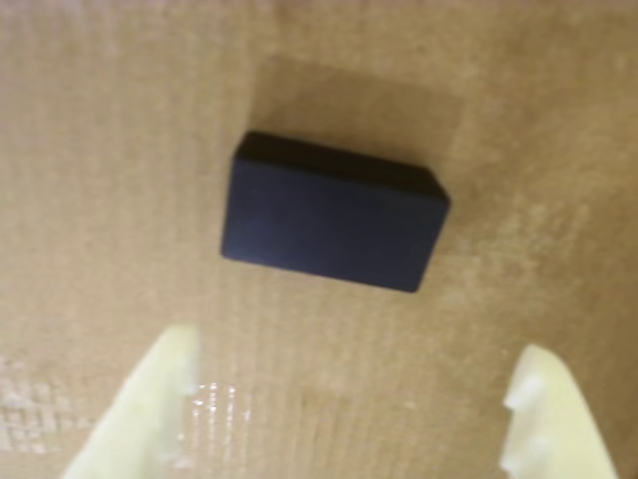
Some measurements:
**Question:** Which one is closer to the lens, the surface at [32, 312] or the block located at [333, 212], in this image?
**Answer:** block located at [333, 212]

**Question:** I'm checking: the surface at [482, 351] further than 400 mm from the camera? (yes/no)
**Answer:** No.

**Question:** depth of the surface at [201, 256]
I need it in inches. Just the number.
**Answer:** 6.3

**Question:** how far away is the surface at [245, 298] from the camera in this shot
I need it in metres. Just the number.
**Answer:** 0.167

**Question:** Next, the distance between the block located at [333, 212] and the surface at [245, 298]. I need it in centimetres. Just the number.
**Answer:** 4.2

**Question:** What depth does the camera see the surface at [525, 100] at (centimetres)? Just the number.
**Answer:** 14.2

